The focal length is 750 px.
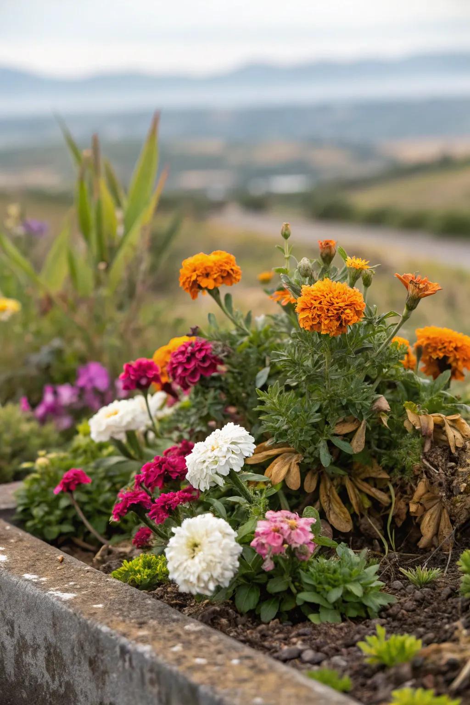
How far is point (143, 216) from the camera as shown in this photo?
4.89 metres

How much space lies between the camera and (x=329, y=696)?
151 centimetres

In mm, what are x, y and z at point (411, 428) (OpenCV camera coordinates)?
(563, 245, 2414)

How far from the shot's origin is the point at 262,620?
79.4 inches

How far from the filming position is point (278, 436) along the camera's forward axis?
235 cm

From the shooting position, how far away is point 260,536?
6.33 ft

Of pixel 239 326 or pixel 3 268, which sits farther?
pixel 3 268

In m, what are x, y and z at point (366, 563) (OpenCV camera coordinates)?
(0.37, 0.60, 2.13)

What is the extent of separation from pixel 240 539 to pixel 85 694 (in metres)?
0.56

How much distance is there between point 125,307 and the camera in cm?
509

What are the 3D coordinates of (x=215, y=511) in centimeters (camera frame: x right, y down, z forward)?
(-6, 48, 226)

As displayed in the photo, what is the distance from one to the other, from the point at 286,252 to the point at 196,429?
761 millimetres

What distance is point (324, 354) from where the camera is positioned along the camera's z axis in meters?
2.29

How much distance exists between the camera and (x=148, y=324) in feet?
17.1

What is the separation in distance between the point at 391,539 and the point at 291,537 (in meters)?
0.64

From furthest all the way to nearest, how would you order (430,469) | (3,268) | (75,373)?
(3,268)
(75,373)
(430,469)

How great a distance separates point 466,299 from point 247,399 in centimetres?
727

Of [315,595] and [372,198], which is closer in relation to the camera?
[315,595]

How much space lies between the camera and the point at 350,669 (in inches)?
67.4

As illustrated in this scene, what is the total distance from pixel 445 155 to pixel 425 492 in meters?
30.8

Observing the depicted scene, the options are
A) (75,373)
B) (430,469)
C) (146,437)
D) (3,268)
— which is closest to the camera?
(430,469)

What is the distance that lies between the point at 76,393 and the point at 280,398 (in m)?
2.22

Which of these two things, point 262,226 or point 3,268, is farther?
point 262,226
